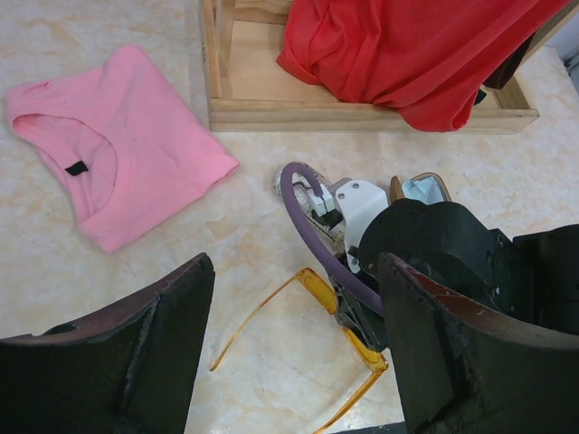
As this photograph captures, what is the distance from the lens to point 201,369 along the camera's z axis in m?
0.379

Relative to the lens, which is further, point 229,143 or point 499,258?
point 229,143

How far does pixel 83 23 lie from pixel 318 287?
0.511m

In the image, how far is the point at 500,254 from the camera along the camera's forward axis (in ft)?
0.697

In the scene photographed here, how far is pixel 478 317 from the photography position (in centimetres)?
8.1

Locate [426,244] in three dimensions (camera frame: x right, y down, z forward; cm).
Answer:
(7.1, 1.5, 19.0)

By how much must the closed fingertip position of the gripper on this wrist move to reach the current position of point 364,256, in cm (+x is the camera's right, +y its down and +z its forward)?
(4.4, 0.6, 7.8)

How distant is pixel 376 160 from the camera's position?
1.809ft

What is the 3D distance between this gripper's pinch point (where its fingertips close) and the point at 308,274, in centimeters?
29.4

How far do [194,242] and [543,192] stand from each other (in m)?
0.598

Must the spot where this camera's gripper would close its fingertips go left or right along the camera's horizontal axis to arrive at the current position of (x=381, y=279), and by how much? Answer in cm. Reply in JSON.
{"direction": "right", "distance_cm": 3.5}

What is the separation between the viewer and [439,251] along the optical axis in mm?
184

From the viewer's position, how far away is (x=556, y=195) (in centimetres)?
62.4

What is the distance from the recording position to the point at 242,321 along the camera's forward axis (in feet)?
1.343

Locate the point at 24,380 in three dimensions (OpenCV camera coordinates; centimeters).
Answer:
(-3.9, 2.4, 5.1)

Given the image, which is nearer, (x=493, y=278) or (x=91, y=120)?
(x=493, y=278)

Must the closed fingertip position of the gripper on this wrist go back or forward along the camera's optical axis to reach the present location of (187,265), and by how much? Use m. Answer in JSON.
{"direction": "back", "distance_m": 0.019}

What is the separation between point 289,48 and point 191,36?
0.525ft

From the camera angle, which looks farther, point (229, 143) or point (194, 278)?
point (229, 143)

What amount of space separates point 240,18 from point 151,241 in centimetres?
40.4

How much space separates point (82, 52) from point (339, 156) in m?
0.397

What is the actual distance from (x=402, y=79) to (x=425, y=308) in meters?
0.431

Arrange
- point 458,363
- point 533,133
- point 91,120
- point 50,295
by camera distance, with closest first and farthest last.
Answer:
1. point 458,363
2. point 50,295
3. point 91,120
4. point 533,133

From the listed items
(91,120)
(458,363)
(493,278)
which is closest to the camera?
(458,363)

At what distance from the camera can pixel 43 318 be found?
1.181 feet

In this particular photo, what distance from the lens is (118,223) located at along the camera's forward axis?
393 mm

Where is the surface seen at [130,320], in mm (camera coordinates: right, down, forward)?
(-37, 24, 80)
